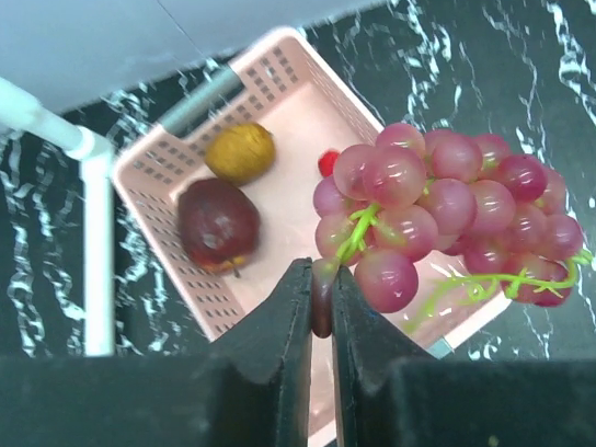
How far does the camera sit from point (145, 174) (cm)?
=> 44.9 cm.
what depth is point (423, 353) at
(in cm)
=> 7.6 cm.
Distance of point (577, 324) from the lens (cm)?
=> 38.0 cm.
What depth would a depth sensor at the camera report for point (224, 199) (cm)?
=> 41.7 cm.
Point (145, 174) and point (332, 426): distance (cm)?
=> 27.5 cm.
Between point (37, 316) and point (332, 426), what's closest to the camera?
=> Point (332, 426).
